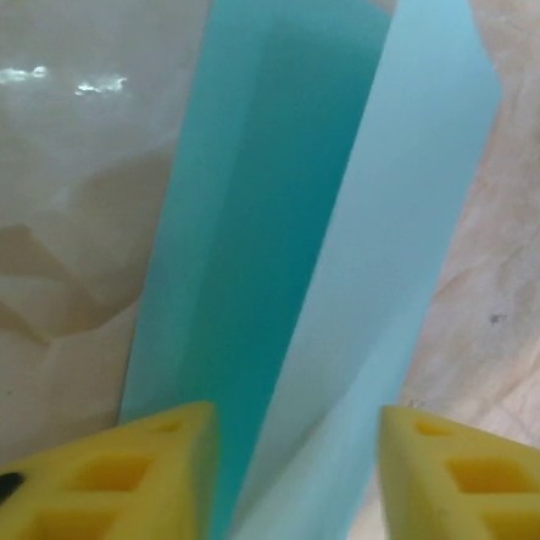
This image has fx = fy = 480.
Checking: how far is the turquoise paper at column 293, row 40 from my camera right now? 8.6 cm.
How much should the hand move up or down, in its own frame, to line up with the turquoise paper at column 293, row 40? Up by 6.8 cm.
